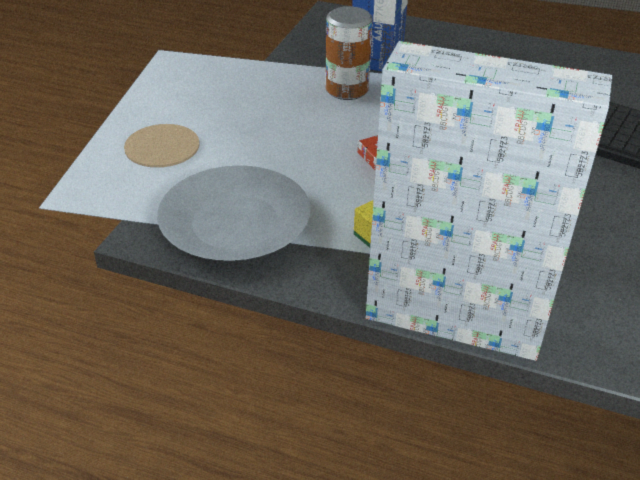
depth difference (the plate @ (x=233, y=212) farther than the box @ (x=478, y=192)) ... 276 mm
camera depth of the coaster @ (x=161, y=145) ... 1086 mm
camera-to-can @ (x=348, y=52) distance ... 1136 mm
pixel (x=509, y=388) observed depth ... 1883 mm
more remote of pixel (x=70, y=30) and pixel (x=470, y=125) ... Pixel (x=70, y=30)
